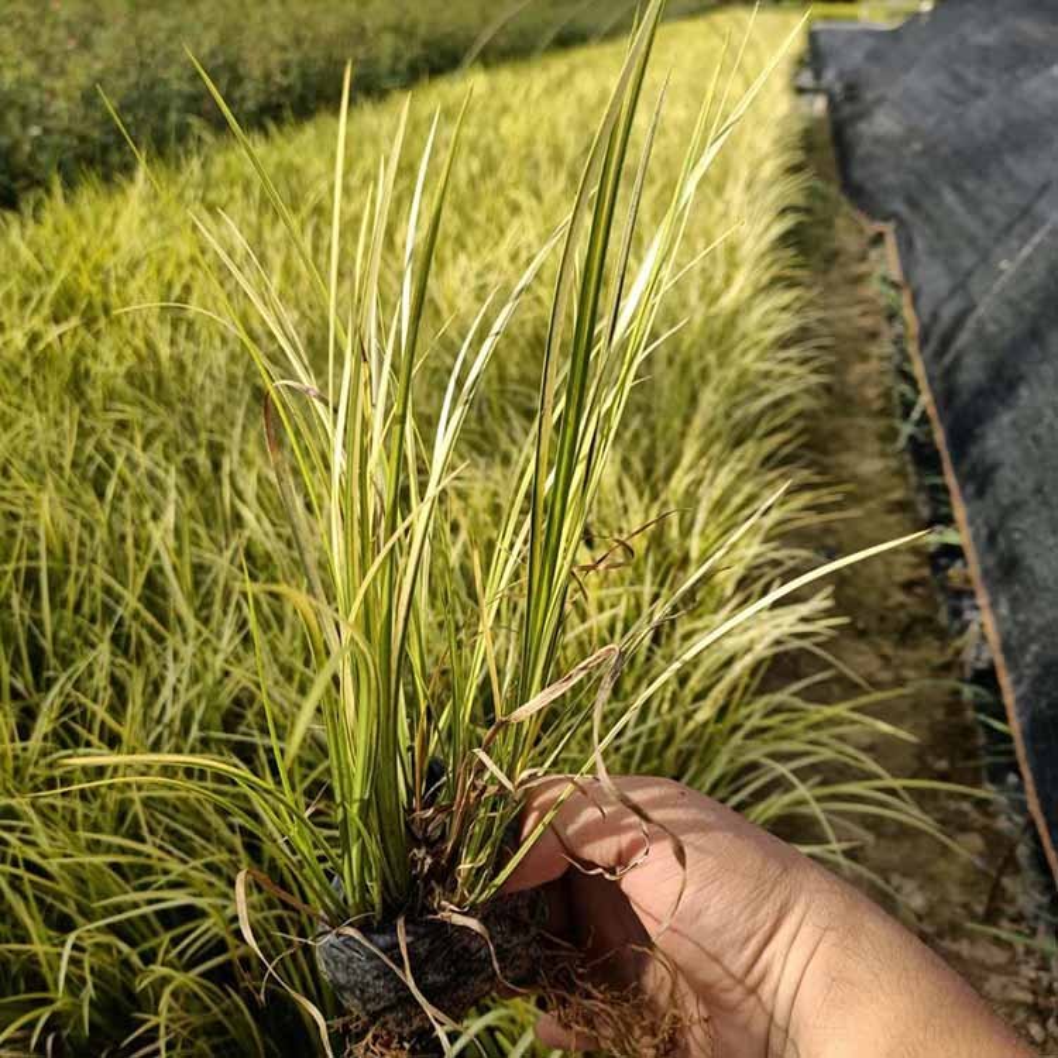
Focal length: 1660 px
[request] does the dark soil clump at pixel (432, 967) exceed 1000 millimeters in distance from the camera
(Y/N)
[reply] N
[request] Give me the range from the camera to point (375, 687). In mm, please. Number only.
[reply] 547
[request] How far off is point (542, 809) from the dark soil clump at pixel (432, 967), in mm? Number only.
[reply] 69
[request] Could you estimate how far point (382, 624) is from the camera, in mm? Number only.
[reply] 555
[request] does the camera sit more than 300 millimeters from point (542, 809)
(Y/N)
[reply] Y
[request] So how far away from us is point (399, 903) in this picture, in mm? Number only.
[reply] 592
